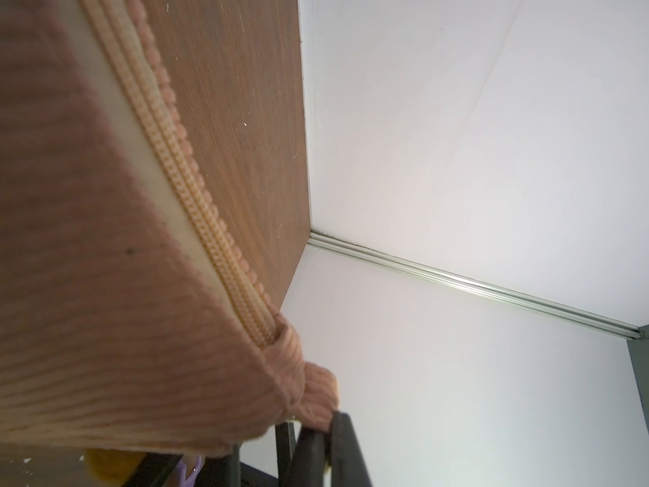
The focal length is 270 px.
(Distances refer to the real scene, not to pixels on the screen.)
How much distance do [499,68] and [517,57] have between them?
0.022 metres

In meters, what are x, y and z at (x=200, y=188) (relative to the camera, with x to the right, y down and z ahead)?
(-0.030, -0.012, 0.068)

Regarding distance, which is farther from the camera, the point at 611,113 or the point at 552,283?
the point at 552,283

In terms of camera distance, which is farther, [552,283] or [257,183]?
[552,283]

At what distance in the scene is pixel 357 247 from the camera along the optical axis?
819 mm

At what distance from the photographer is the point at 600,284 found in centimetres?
62.1

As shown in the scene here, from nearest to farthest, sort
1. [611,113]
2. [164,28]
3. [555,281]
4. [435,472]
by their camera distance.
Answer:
[164,28], [611,113], [435,472], [555,281]

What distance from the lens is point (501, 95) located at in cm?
42.1

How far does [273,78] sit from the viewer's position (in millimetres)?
401

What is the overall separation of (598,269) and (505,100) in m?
0.449

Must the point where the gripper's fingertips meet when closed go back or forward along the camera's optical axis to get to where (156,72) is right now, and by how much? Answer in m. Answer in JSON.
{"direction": "back", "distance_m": 0.032}

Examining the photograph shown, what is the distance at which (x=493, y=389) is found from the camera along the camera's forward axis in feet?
2.078

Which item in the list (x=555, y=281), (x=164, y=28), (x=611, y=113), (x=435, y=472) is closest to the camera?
(x=164, y=28)

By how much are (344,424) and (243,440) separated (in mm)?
31

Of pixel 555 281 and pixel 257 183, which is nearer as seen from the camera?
pixel 257 183

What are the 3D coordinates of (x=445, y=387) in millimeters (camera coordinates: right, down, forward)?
(293, 326, 635)

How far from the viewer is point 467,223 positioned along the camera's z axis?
61.6cm

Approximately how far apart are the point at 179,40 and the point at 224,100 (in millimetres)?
78

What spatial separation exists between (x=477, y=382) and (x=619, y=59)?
1.993ft

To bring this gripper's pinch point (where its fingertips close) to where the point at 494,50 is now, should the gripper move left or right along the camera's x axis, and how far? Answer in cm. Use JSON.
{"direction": "right", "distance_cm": 23.3}

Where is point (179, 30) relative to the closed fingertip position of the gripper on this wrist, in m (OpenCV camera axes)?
(-0.114, -0.211, 0.132)

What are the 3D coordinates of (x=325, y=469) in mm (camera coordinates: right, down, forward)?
(0, 53, 65)

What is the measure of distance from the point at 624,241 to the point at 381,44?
572 mm

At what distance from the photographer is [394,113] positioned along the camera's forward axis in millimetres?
494

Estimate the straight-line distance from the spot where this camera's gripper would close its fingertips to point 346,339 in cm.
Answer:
63.3

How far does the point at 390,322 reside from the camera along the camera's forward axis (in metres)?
0.719

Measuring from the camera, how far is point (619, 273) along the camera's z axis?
57.6 centimetres
